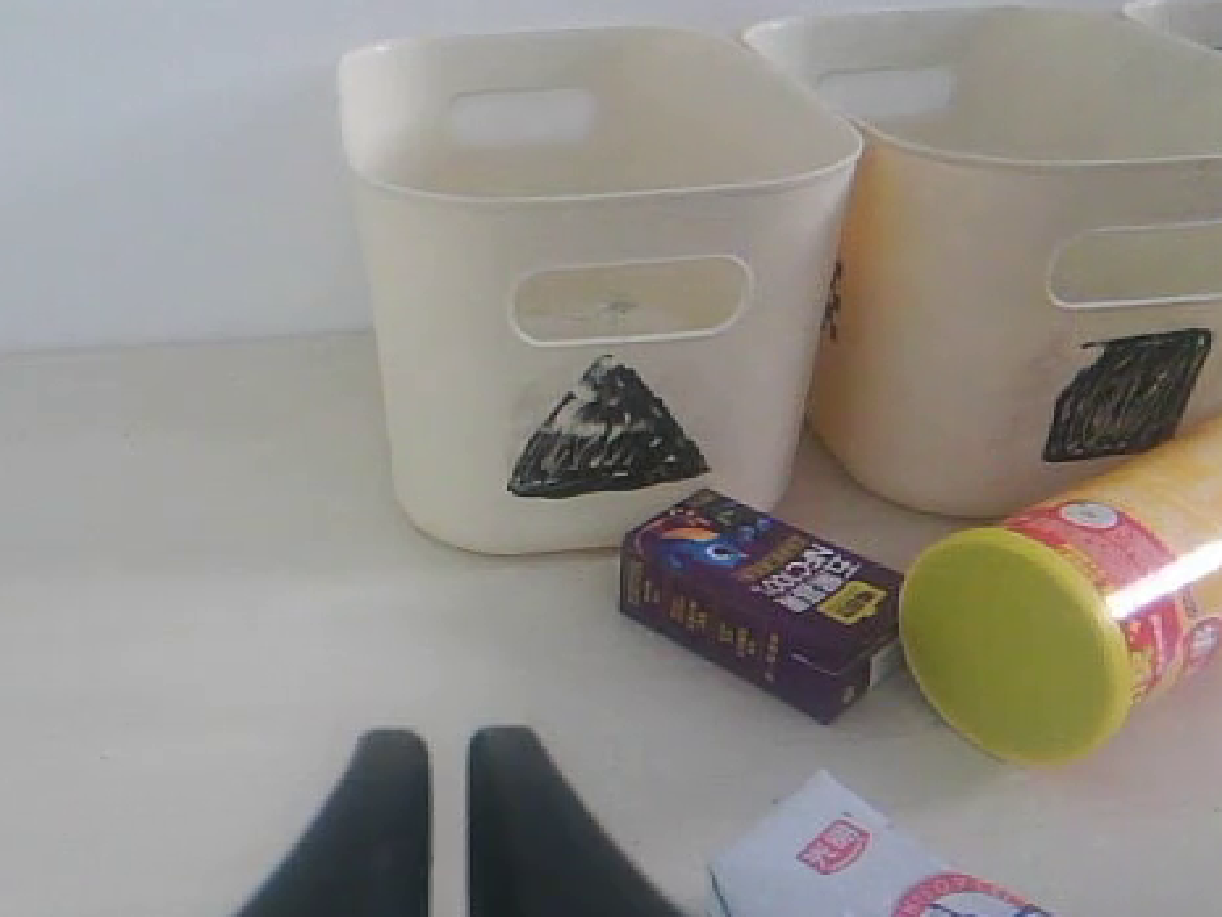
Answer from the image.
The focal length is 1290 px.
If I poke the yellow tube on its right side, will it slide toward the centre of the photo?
Yes
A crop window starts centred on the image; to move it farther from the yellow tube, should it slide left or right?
Left
